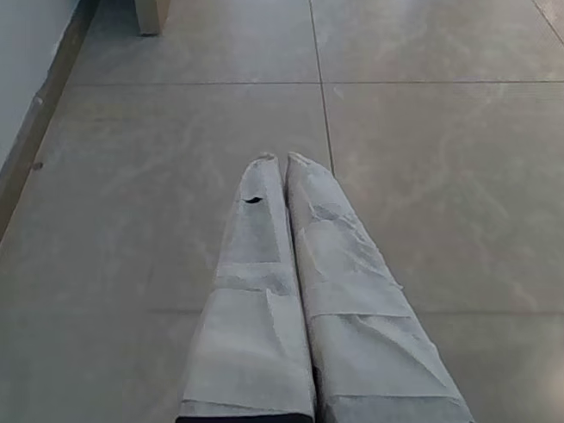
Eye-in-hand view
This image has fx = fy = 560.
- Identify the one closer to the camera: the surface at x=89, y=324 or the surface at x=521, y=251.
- The surface at x=89, y=324
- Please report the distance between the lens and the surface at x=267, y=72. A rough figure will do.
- 131 centimeters
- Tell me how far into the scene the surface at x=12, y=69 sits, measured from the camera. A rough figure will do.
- 99 centimeters
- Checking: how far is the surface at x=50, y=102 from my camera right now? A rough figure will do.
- 116 centimeters
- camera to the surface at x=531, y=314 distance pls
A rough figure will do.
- 89 centimeters
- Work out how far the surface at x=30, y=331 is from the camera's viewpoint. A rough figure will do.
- 81 centimeters
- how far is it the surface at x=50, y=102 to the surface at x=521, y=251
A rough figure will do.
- 95 centimeters
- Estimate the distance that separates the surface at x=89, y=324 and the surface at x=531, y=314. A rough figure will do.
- 67 centimeters
